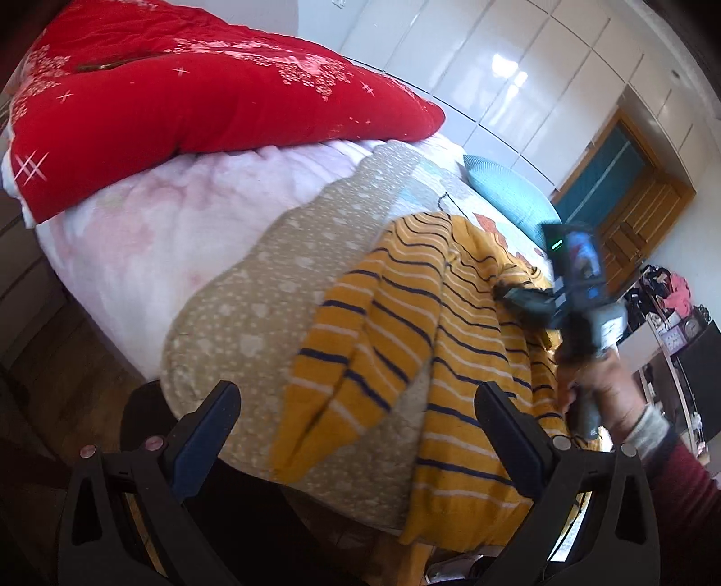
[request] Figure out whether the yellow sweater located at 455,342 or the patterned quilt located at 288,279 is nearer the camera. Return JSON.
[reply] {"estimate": "patterned quilt"}
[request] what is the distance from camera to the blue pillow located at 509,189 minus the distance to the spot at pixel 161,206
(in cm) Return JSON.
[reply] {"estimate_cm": 46.8}
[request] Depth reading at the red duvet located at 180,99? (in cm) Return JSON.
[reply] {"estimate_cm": 17.2}
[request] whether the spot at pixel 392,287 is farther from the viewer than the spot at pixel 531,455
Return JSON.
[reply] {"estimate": true}
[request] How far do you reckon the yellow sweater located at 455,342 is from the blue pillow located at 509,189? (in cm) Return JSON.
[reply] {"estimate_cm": 64.2}
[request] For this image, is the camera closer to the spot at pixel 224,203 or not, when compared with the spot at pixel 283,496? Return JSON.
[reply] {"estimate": false}
